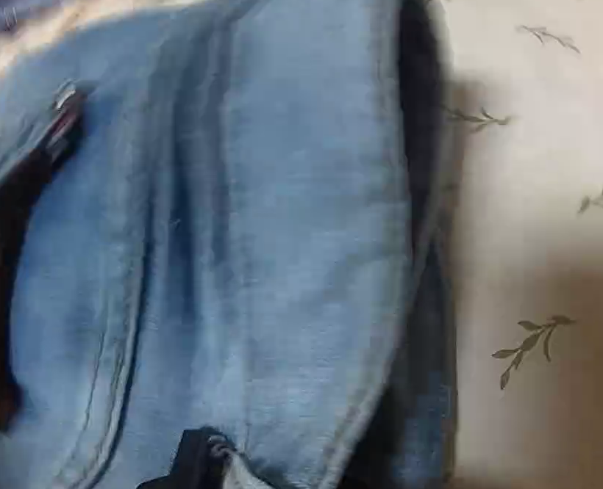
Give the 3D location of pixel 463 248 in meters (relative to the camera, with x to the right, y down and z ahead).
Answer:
(0.050, 0.000, 0.133)

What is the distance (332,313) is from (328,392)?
16 mm

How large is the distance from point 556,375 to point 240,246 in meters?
0.092

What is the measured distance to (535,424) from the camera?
10.4cm

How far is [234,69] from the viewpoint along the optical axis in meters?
0.111

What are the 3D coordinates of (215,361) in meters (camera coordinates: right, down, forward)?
(-0.020, 0.028, 0.103)

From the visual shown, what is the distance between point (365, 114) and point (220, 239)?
45 mm

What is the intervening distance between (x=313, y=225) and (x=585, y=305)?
0.084 m

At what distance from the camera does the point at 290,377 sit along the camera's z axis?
0.292 feet

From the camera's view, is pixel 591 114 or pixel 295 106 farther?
pixel 591 114

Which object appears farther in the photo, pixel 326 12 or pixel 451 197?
pixel 451 197

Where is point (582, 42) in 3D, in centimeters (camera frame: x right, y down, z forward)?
(11.7, -8.9, 14.8)

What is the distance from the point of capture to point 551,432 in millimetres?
101

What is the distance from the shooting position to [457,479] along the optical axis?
0.350ft

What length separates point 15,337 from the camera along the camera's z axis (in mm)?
123

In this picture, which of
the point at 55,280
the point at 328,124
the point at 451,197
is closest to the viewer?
the point at 328,124

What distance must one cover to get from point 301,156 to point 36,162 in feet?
0.279

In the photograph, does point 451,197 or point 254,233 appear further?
point 451,197

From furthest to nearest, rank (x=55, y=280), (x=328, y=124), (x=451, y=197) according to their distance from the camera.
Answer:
(x=451, y=197) → (x=55, y=280) → (x=328, y=124)

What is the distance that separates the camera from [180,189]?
112 millimetres

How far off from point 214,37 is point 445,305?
0.325ft

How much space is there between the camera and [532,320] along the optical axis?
0.116m

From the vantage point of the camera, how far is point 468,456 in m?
0.108
